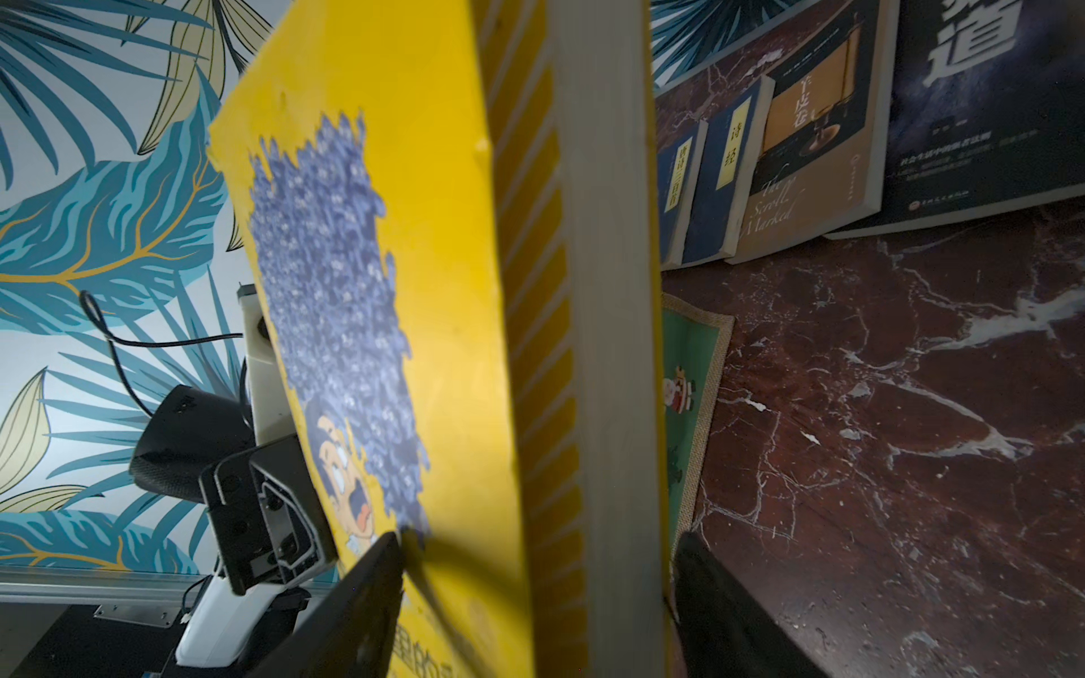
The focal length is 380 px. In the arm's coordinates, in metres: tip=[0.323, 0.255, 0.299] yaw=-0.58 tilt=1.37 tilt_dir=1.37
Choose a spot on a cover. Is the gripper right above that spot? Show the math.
Cover: at (985, 153)
Going straight down, the gripper lands at: (1007, 616)
Offset right in the image ≈ 0.125 m, ignoring height (the point only appears left of the landing spot because of the viewpoint)
Offset up in the image ≈ 0.215 m
Image right, in the arm's axes = (cos(yaw), sin(yaw)) = (cos(-0.58), sin(-0.58)) = (0.836, -0.548)
Image up, in the arm's axes = (-sin(yaw), cos(yaw)) = (0.548, 0.836)
Move = offset right × image right + offset up × image up = 0.125 × (0.836, -0.548) + 0.215 × (0.548, 0.836) = (0.222, 0.111) m
New position = tip + move = (0.323, 0.255) + (0.222, 0.111) = (0.545, 0.366) m
Distance to move = √(0.222² + 0.111²) = 0.248 m
Lined up (within 0.02 m)? 0.248 ≥ 0.02, so no
